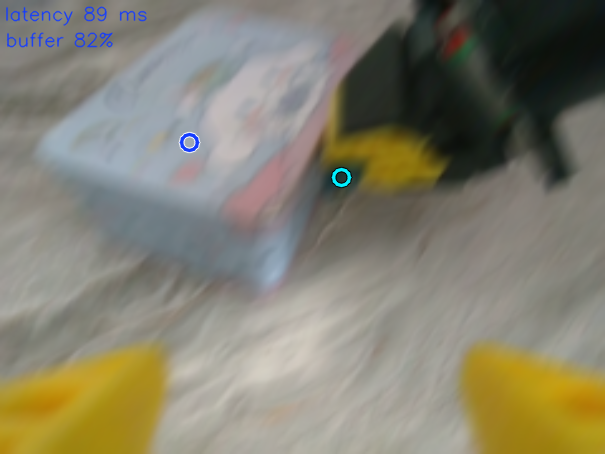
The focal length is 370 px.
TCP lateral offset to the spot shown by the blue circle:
Left: 6.1cm
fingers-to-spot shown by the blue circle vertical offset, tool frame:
Up: 3.0cm
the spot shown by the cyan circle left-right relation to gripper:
Right
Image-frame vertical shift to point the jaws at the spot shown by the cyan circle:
Up
